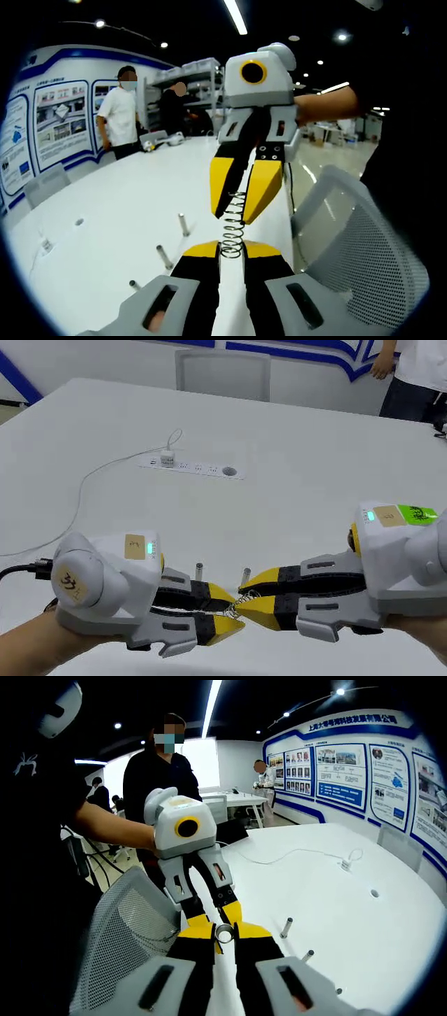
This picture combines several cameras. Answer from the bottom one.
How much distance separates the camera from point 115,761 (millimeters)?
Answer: Around 3086 millimeters.
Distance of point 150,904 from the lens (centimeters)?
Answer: It's about 28.9 centimeters away.
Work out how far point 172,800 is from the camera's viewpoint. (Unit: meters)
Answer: 0.160 meters from the camera.
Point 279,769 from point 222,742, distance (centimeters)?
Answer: Close to 197.8 centimeters.
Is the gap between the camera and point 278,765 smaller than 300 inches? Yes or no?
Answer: Yes
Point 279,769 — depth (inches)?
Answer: It's 132.2 inches away.
